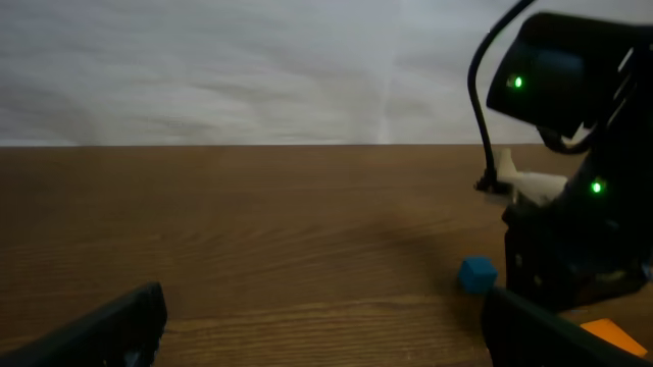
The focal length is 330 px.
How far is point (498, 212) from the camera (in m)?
0.484
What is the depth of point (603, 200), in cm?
20.3
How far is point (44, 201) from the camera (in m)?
0.426
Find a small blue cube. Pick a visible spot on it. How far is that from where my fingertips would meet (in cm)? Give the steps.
Where the fingertips would meet: at (320, 306), depth ≈ 9.6 cm
Small blue cube: at (476, 275), depth ≈ 33.1 cm
Forward = object depth - fingertip depth = 33.1 - 9.6 = 23.5 cm
Right of the fingertips ≈ 15.9 cm
Down from the fingertips ≈ 5.6 cm
Straight-line distance = √(forward² + right² + down²) = √(23.5² + 15.9² + 5.6²) = 28.9 cm
